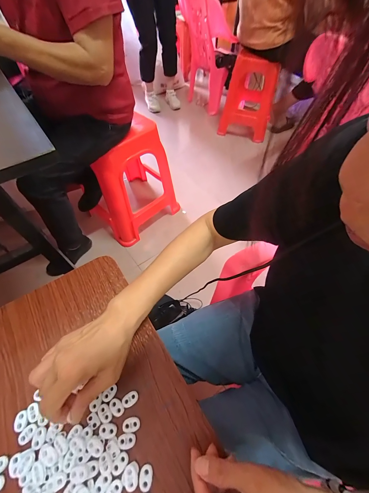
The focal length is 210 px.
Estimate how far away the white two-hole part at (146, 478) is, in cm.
25.4
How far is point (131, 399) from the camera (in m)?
0.295
